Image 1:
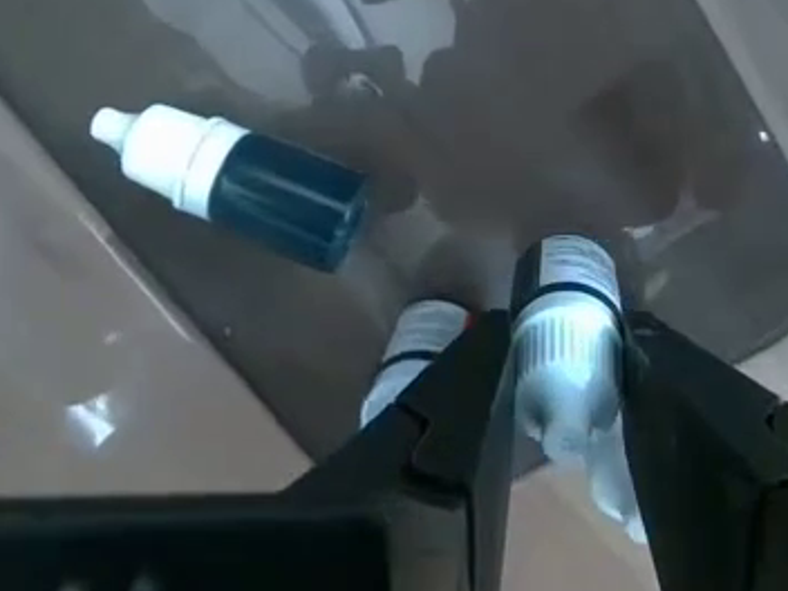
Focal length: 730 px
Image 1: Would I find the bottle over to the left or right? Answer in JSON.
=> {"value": "left"}
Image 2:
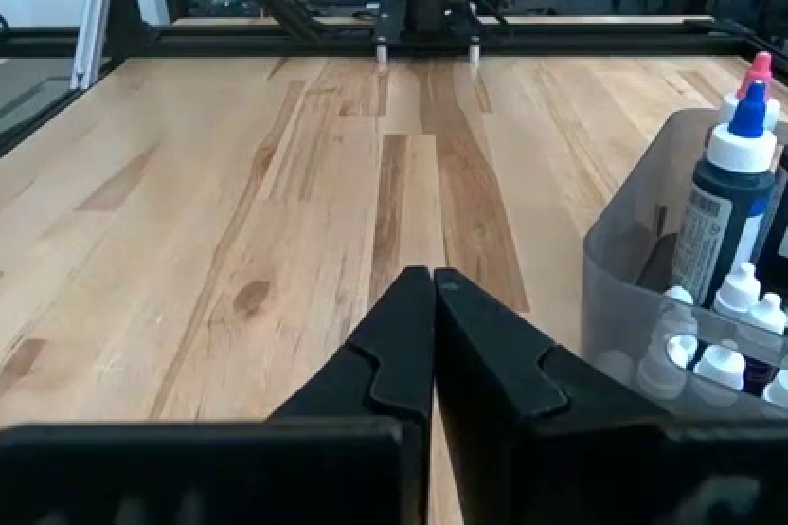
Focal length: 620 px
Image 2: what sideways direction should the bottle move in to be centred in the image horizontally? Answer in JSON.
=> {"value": "left"}
